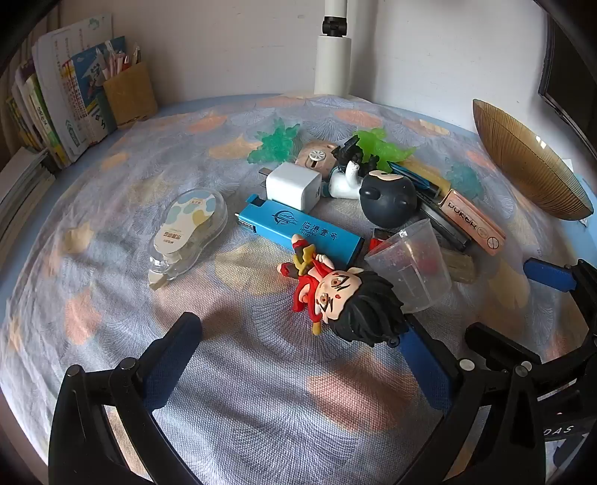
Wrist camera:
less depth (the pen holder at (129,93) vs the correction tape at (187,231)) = correction tape
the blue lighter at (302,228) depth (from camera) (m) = 0.13
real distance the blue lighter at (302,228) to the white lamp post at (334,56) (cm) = 25
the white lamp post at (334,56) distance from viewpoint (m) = 0.21
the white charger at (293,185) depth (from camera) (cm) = 14
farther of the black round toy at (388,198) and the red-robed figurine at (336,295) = black round toy
